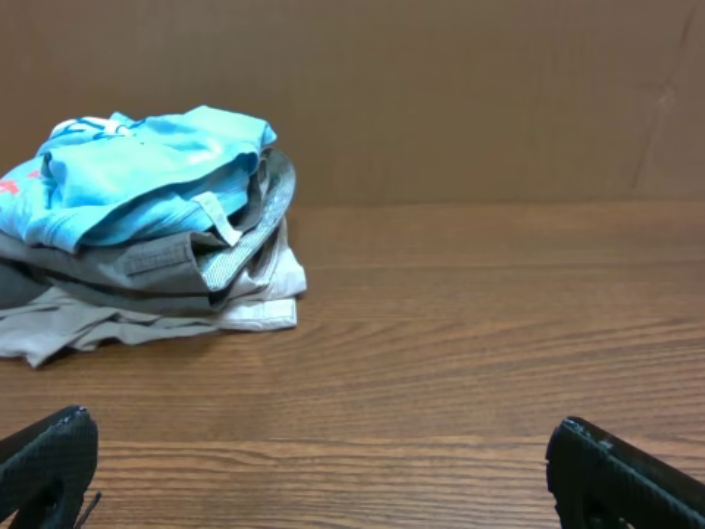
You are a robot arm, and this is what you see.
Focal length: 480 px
How far is it, along the gripper's heading, from the fingertips to the light blue T-shirt at 124,181? 26.0 centimetres.
Is the target, the light blue T-shirt at 124,181, left or right of where the fingers are? Left.
